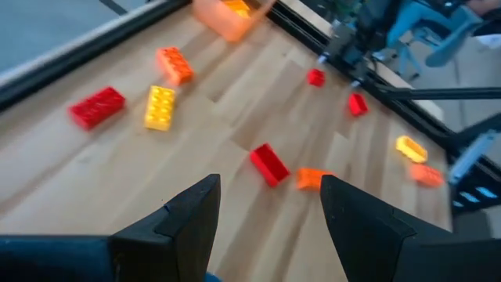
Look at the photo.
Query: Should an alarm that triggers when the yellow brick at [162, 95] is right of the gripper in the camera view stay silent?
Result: Yes.
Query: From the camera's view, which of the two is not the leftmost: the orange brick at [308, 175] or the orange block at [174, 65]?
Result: The orange brick.
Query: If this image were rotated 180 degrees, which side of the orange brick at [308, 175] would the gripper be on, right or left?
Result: Right.
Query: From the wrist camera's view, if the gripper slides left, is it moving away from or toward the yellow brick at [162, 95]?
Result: Toward.
